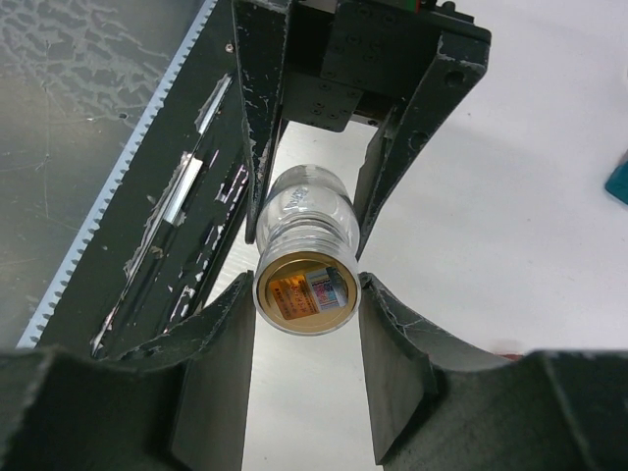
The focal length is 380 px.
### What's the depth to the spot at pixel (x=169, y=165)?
Maybe 38.0 cm.

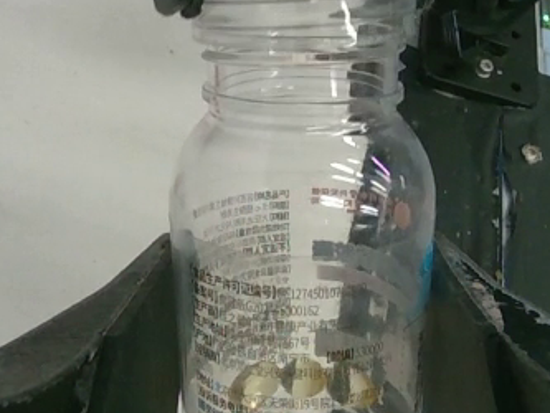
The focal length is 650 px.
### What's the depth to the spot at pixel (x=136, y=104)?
Maybe 30.7 cm.

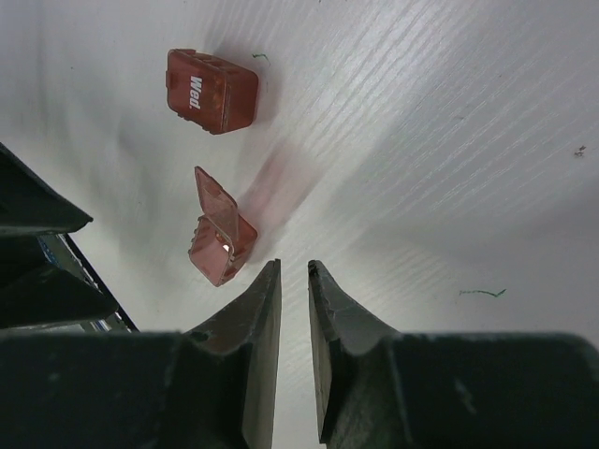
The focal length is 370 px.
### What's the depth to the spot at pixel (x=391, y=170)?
Maybe 14.5 cm.

